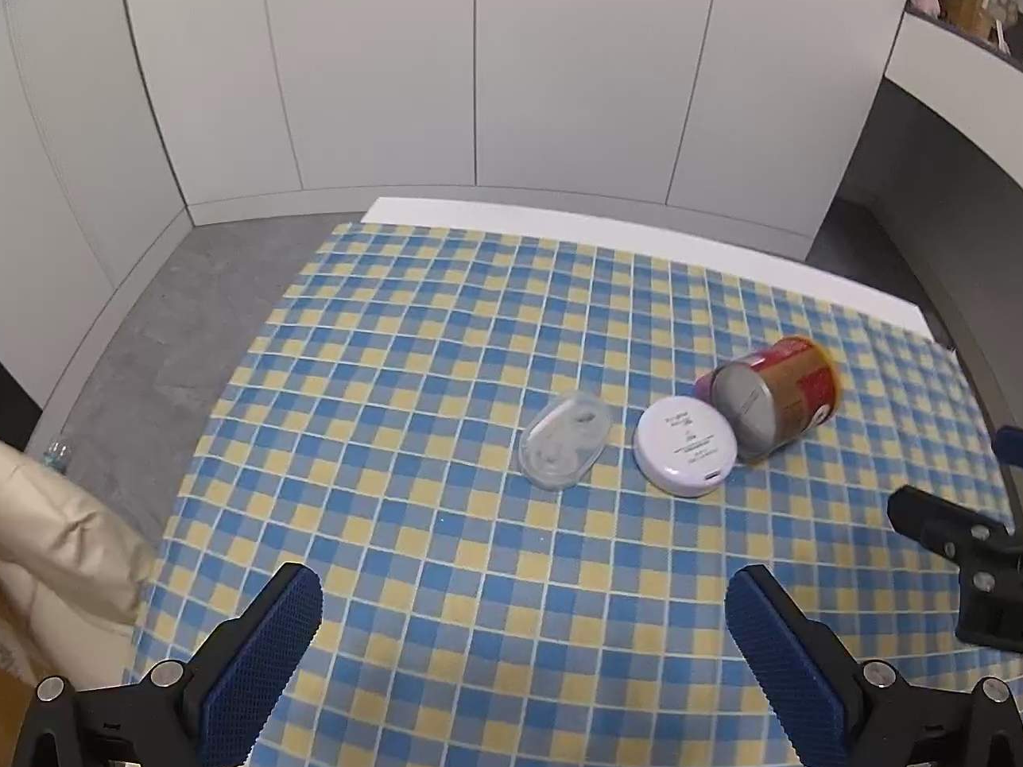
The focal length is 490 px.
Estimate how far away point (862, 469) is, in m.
0.262
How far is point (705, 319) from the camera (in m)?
0.324
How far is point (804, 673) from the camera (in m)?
0.071
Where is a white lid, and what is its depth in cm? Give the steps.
Position in the image: (687, 451)
Endpoints: (639, 419), (729, 473)
Size in pixels = sqrt((729 - 639)^2 + (473 - 419)^2) = 105 px
Physical size: about 5.6 cm
Depth = focal length * physical size / size in pixels = 490 * 5.6 / 105 = 26.1 cm
